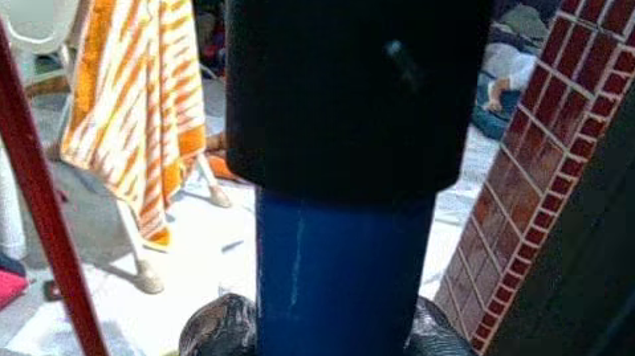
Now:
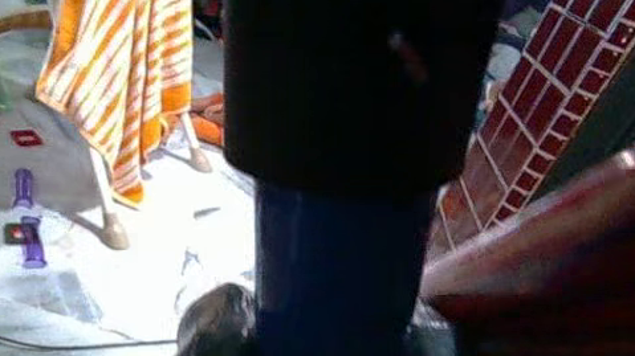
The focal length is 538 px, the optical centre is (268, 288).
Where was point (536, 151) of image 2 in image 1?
[566, 155]
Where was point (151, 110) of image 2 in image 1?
[170, 156]
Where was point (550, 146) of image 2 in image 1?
[580, 148]
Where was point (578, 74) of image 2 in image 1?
[599, 78]
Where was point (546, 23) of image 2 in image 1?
[557, 30]
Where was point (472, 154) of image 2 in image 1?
[498, 162]
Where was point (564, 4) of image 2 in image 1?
[573, 11]
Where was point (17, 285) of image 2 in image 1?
[63, 339]
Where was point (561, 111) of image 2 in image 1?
[587, 114]
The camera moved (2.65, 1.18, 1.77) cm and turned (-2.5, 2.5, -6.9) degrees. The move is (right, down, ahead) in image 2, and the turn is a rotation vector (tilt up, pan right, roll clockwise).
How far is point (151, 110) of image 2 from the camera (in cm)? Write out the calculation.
Same point in image 1: (170, 156)
Lens distortion: small
Without the rotation = (170, 156) rotated by (2.5, -2.5, 6.9) degrees = (163, 117)
Parallax in x = 163 - 151 = 12 px
Pixels from centre = 163 - 268 = -105 px
Depth = (focal length × move right - pixels from centre × move ahead) / parallax = (538 × 2.65 - (-105) × 1.77) / 12 = (1425.7 - (-185.85)) / 12 = 1611.55 / 12 = 134.3 cm
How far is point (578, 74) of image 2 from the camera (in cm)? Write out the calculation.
Same point in image 1: (599, 78)
Lens distortion: small
Without the rotation = (599, 78) rotated by (2.5, -2.5, 6.9) degrees = (596, 96)
Parallax in y = 96 - 74 = 22 px
Pixels from centre = 96 - 288 = -192 px
Depth = (focal length × move down - pixels from centre × move ahead) / parallax = (538 × 1.18 - (-192) × 1.77) / 22 = (634.84 - (-339.84)) / 22 = 974.68 / 22 = 44.3 cm
